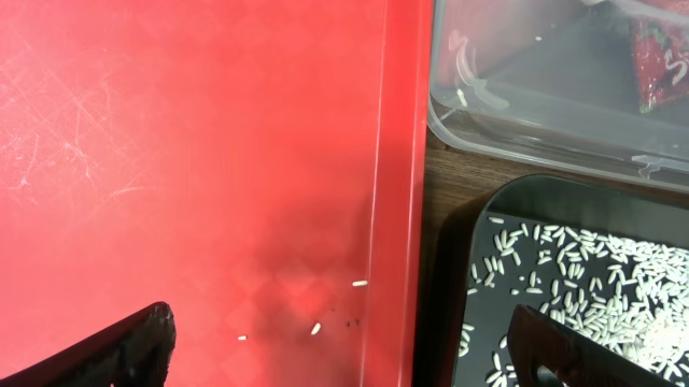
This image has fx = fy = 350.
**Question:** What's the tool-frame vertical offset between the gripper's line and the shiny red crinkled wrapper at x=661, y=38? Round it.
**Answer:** Up 3 inches

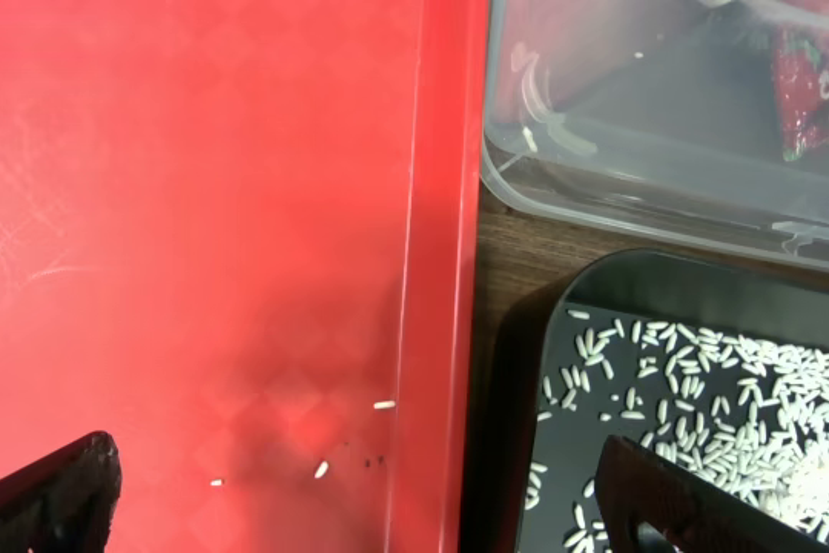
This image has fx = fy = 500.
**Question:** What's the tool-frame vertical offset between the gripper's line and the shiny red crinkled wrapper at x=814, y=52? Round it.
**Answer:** Up 3 inches

